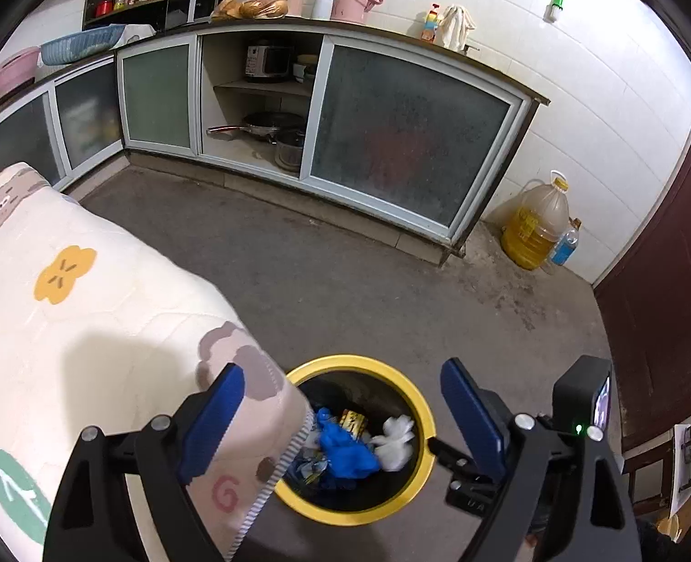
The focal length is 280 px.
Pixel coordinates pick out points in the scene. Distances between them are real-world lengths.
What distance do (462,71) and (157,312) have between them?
0.838 meters

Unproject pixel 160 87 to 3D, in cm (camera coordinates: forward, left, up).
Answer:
(79.7, 79.8, 85.7)

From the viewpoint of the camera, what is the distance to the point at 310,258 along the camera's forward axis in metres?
0.950

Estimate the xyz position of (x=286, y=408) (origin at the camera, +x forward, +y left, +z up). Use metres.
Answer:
(0.169, 0.039, -0.084)

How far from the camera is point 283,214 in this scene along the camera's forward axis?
1.082 meters

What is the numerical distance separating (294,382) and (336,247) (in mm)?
677

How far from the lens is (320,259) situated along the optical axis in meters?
0.960

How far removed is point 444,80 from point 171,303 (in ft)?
2.708

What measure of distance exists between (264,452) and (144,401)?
79 millimetres

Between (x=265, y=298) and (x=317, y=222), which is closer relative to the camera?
(x=265, y=298)

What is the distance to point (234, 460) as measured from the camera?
0.431ft

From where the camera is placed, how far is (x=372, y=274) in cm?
96.2

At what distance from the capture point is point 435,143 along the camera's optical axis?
753mm

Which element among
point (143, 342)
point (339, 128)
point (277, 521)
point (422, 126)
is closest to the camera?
point (143, 342)

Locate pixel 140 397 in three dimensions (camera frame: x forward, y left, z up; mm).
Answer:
(117, 116, -65)

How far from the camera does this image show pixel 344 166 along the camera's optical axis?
3.018ft

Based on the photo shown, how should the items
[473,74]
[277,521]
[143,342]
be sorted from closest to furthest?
[143,342] < [277,521] < [473,74]

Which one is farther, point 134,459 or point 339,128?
point 339,128

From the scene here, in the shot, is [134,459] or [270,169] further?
[270,169]

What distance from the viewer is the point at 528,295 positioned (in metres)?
1.087

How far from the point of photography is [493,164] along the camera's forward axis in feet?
2.294

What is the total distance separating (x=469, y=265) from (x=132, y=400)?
1.202 metres

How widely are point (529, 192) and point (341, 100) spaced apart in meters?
1.000
